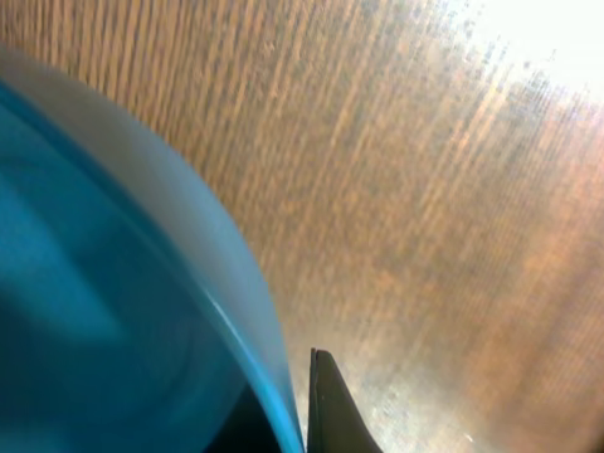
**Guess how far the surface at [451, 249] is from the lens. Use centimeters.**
13.6 cm

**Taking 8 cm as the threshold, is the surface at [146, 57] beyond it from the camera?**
yes

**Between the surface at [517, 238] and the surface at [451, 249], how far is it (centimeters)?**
2.3 cm

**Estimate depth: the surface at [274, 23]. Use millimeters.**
104 mm

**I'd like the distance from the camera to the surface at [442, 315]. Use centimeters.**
14.7 cm

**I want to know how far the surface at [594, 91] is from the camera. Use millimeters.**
120 mm

